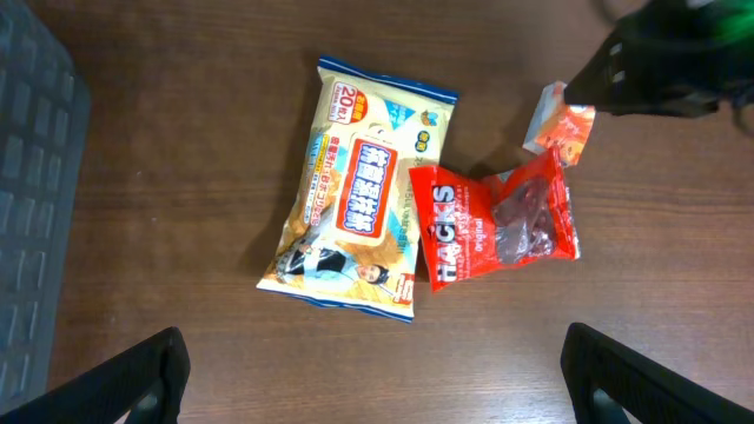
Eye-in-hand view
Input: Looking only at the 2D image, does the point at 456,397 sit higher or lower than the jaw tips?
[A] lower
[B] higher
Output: [A] lower
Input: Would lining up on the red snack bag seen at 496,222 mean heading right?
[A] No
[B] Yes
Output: [B] Yes
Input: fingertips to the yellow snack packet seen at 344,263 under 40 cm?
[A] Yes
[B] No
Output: [A] Yes
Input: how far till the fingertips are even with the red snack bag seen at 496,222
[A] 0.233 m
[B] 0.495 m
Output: [A] 0.233 m
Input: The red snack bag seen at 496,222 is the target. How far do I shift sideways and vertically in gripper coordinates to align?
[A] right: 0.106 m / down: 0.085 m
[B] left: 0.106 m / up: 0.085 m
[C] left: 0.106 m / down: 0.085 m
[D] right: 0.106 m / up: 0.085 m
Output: [A] right: 0.106 m / down: 0.085 m
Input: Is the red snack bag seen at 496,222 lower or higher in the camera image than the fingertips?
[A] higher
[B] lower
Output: [A] higher
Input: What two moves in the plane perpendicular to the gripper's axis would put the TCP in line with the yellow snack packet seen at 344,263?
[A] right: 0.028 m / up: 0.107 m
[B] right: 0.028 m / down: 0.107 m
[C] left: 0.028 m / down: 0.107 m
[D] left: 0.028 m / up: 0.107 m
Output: [C] left: 0.028 m / down: 0.107 m
